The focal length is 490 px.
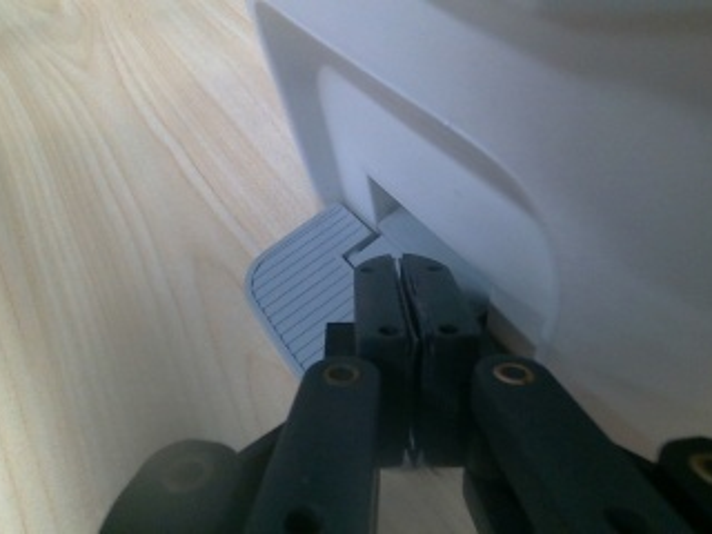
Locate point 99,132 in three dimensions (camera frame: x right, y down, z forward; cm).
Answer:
(-10.5, -5.5, 19.6)

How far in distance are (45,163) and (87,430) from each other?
11.8cm

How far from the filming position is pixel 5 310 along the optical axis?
150 mm

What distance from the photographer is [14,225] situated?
17.2 centimetres

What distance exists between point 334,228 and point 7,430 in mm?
103

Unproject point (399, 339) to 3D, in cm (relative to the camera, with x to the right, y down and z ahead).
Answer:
(0.7, 1.2, 7.9)

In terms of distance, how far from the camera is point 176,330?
139 mm

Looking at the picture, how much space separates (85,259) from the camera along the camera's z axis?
0.158 metres

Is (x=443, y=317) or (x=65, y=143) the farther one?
(x=65, y=143)

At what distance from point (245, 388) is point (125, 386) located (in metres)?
0.034

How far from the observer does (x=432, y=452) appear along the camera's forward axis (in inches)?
3.18

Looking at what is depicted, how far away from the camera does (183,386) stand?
129 millimetres

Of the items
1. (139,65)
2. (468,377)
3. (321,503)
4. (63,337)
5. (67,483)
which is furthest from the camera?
(139,65)

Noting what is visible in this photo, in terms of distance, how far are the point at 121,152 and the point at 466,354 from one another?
165mm

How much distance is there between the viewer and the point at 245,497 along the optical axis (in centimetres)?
5.6

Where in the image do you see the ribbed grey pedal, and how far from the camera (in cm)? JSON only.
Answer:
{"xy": [314, 294], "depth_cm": 11.7}

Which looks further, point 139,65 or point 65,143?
point 139,65

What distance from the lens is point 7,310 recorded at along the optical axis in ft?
0.492
